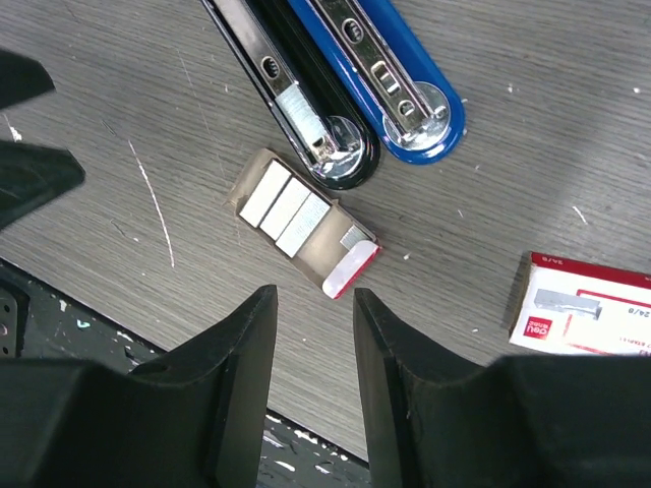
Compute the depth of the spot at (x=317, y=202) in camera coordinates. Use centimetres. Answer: 19.9cm.
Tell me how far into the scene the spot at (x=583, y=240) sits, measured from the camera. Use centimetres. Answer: 17.1cm.
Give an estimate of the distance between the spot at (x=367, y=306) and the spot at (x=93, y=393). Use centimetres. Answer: 9.1cm.
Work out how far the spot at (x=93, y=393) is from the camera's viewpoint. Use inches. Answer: 1.4in.
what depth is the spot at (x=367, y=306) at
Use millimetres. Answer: 119mm.
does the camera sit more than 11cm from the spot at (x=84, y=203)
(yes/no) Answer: Yes.
